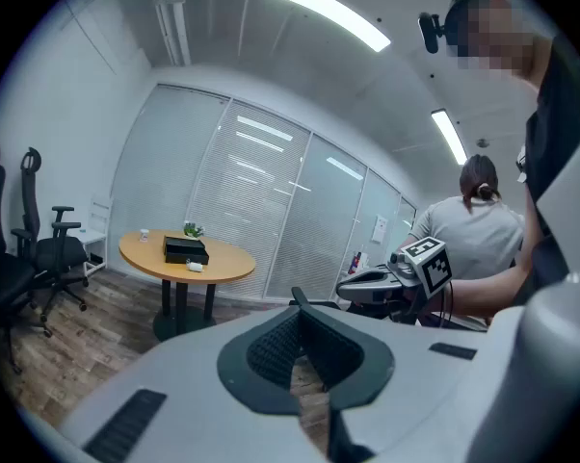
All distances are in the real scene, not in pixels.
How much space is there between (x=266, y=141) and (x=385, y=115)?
88.60 inches

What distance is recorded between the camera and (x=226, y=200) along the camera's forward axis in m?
1.523

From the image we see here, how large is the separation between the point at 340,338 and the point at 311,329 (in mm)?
30

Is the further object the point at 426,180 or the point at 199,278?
the point at 426,180

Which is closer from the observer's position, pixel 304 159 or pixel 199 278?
pixel 199 278

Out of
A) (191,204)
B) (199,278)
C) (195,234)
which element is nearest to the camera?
(199,278)

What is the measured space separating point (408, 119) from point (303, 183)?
238.0 centimetres

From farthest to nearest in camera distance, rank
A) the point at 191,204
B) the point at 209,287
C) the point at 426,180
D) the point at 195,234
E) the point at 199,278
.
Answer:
the point at 426,180 → the point at 191,204 → the point at 209,287 → the point at 195,234 → the point at 199,278

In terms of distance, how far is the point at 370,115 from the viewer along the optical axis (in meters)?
1.893

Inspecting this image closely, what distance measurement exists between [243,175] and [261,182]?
0.723ft

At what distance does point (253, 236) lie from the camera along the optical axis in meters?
1.676

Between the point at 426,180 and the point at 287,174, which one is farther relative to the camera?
the point at 426,180

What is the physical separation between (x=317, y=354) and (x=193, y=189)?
69.38 inches

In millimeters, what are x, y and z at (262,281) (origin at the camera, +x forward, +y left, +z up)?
(1790, 353, -641)

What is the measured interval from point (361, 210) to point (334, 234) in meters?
0.634

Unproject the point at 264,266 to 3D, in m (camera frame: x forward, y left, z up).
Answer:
(1.772, 0.319, -0.433)

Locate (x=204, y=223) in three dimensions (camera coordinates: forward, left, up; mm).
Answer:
(1481, 941, 84)

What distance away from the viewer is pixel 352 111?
72.14 inches

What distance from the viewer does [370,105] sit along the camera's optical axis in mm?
1793

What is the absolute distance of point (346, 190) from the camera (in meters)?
1.995

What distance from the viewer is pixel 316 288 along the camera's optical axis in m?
2.086

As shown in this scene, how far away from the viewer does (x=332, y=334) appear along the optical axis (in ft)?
0.221

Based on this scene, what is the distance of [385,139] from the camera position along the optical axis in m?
2.140
